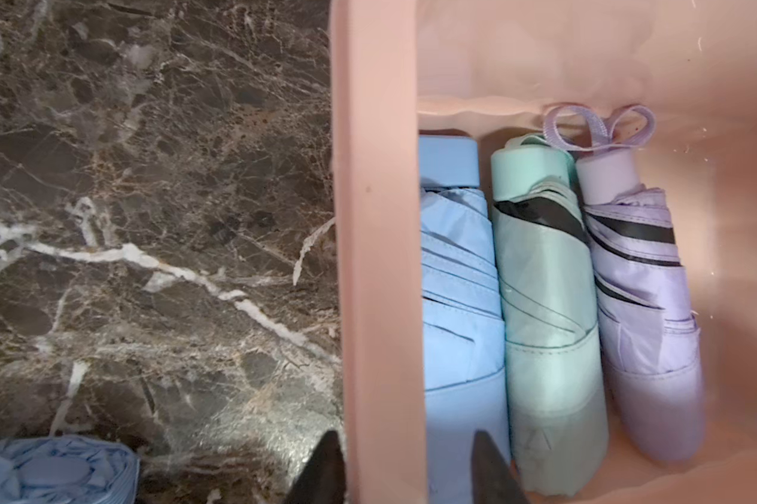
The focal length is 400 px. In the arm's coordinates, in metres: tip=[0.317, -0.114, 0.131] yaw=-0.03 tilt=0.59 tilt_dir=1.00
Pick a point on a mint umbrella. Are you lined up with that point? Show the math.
Mint umbrella: at (547, 313)
Spot straight below the gripper: (406, 452)
Offset right in the picture ≈ 0.089 m
Offset up in the picture ≈ 0.015 m
Picture right, in the arm's axes = (cos(yaw), sin(yaw)) = (cos(-0.03), sin(-0.03)) = (1.000, -0.030)
Picture up, in the arm's axes = (-sin(yaw), cos(yaw)) = (0.030, 1.000)
Move = offset right · picture right + offset up · picture up = 0.089 · (1.000, -0.030) + 0.015 · (0.030, 1.000) = (0.089, 0.012) m
Goal = tip + move = (0.317, -0.114) + (0.089, 0.012) = (0.406, -0.102) m
Length of the move = √(0.089² + 0.012²) = 0.090 m
Lined up (within 0.02 m)? 0.090 ≥ 0.02, so no
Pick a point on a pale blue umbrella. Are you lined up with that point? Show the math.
Pale blue umbrella: at (458, 301)
Spot straight below the gripper: (406, 452)
Offset right in the picture ≈ 0.047 m
Offset up in the picture ≈ 0.020 m
Picture right, in the arm's axes = (cos(yaw), sin(yaw)) = (cos(-0.03), sin(-0.03)) = (1.000, -0.030)
Picture up, in the arm's axes = (-sin(yaw), cos(yaw)) = (0.030, 1.000)
Move = offset right · picture right + offset up · picture up = 0.047 · (1.000, -0.030) + 0.020 · (0.030, 1.000) = (0.048, 0.019) m
Goal = tip + move = (0.317, -0.114) + (0.048, 0.019) = (0.365, -0.095) m
Length of the move = √(0.048² + 0.019²) = 0.052 m
Lined up (within 0.02 m)? 0.052 ≥ 0.02, so no
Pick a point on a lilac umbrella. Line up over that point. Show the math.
Lilac umbrella: at (648, 301)
Spot straight below the gripper: (406, 452)
Offset right in the picture ≈ 0.145 m
Offset up in the picture ≈ 0.017 m
Picture right, in the arm's axes = (cos(yaw), sin(yaw)) = (cos(-0.03), sin(-0.03)) = (1.000, -0.030)
Picture up, in the arm's axes = (-sin(yaw), cos(yaw)) = (0.030, 1.000)
Move = offset right · picture right + offset up · picture up = 0.145 · (1.000, -0.030) + 0.017 · (0.030, 1.000) = (0.146, 0.013) m
Goal = tip + move = (0.317, -0.114) + (0.146, 0.013) = (0.463, -0.101) m
Length of the move = √(0.146² + 0.013²) = 0.147 m
Lined up before moving (within 0.02 m)? 0.147 ≥ 0.02, so no
